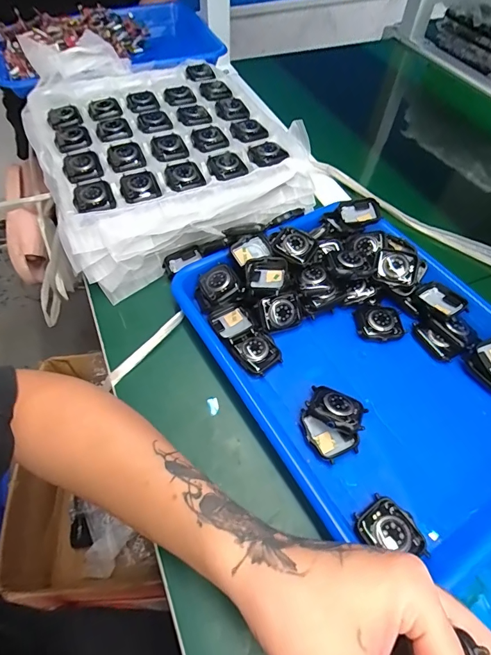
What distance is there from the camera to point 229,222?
16.49 inches

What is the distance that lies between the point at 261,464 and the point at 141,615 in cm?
28.8

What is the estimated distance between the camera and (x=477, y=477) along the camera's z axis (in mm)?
305

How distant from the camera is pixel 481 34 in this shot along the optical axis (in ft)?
2.199

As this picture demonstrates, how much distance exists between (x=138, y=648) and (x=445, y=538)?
0.341 m

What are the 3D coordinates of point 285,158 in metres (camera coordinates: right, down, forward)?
(0.043, -0.183, 0.416)

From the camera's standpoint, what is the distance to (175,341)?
1.227ft

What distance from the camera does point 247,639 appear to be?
25.3cm

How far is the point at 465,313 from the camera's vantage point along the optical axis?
368 millimetres

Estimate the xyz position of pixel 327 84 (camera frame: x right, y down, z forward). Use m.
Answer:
(0.201, -0.593, 0.933)

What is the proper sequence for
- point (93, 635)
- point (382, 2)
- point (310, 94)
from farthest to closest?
point (382, 2) > point (310, 94) > point (93, 635)

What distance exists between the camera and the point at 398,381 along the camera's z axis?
35.3 cm

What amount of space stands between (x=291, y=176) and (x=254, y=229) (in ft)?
0.263

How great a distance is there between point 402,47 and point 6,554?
1267 mm

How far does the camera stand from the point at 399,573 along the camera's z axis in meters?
0.174

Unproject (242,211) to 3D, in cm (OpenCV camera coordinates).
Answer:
(-0.3, -12.5, 41.5)

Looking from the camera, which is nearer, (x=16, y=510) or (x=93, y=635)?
(x=93, y=635)

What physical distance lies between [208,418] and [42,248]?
0.660 m

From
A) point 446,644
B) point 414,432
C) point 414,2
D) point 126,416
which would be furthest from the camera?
point 414,2

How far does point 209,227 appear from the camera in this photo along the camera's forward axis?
16.26 inches

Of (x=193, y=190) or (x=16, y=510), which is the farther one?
(x=16, y=510)

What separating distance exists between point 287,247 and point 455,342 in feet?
0.596

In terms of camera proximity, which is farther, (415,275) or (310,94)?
(310,94)
